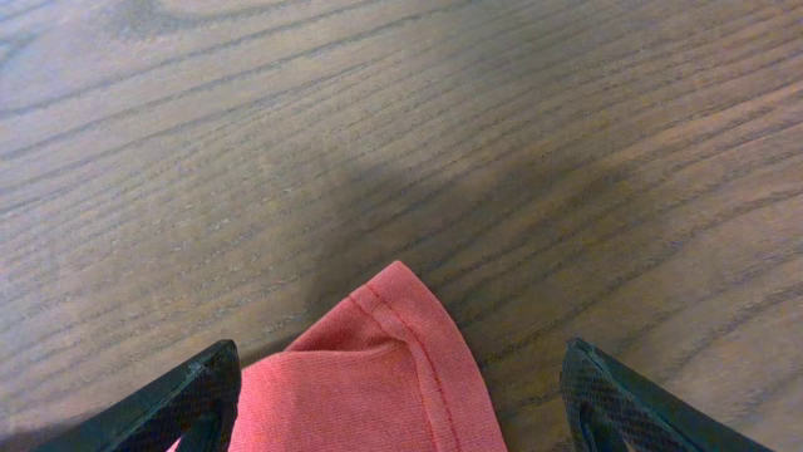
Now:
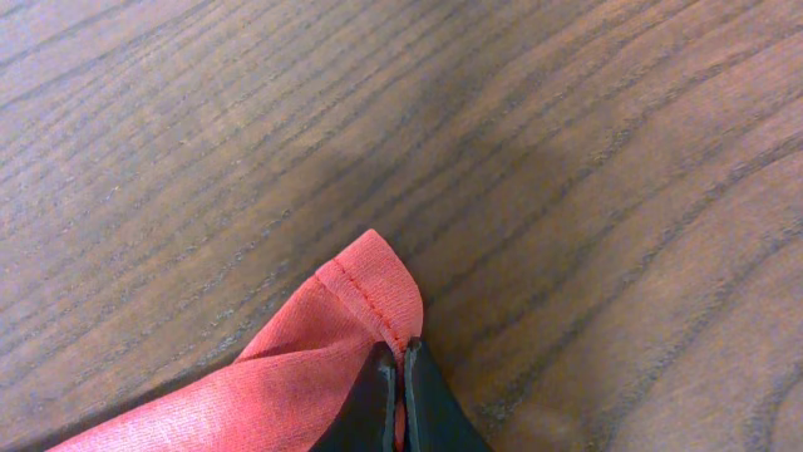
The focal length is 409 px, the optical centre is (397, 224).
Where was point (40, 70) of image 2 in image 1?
[180, 113]
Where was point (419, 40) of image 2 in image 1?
[500, 137]
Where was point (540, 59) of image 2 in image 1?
[603, 169]
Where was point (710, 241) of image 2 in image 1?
[744, 354]
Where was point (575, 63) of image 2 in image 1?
[634, 177]
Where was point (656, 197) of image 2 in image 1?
[696, 306]
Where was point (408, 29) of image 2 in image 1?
[492, 127]
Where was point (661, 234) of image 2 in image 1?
[698, 339]
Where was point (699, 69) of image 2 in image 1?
[745, 199]
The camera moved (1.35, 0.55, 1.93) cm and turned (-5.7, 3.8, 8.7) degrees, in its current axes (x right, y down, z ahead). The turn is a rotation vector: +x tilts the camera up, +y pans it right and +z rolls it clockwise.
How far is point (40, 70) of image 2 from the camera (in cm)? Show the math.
Same point in image 1: (180, 113)
Lens distortion: small
With the camera's turn undone = (180, 113) rotated by (5.7, -3.8, -8.7) degrees = (118, 102)
Shift in x = 118 − 40 = 78 px
Pixels from centre = 118 − 397 = -279 px
Depth = (focal length × move right − pixels from centre × move ahead) ÷ shift = (409 × 1.35 − (-279) × 1.93) ÷ 78 = (552.15 − (-538.47)) ÷ 78 = 1090.62 ÷ 78 = 14.0 cm
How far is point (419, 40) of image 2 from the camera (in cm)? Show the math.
Same point in image 1: (500, 137)
Lens distortion: small
With the camera's turn undone = (500, 137) rotated by (5.7, -3.8, -8.7) degrees = (457, 82)
Shift in y = 82 − 40 = 42 px
Pixels from centre = 82 − 224 = -142 px
Depth = (focal length × move down − pixels from centre × move ahead) ÷ shift = (409 × 0.55 − (-142) × 1.93) ÷ 42 = (224.95 − (-274.06)) ÷ 42 = 499.01 ÷ 42 = 11.9 cm
